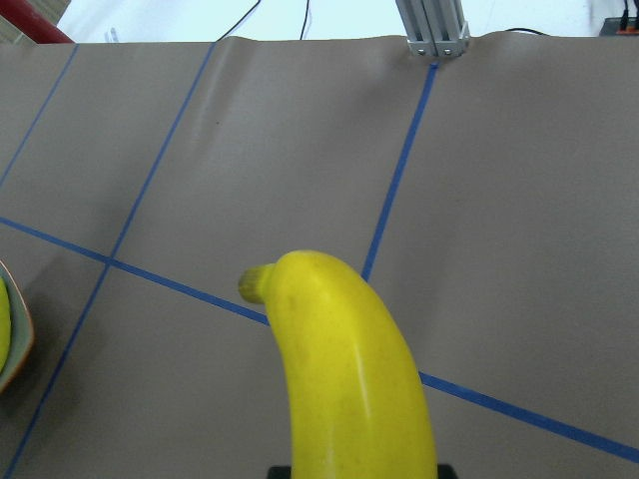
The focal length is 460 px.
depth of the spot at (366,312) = 14.5 centimetres
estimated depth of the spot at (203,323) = 55.6 centimetres
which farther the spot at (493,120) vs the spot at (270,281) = the spot at (493,120)
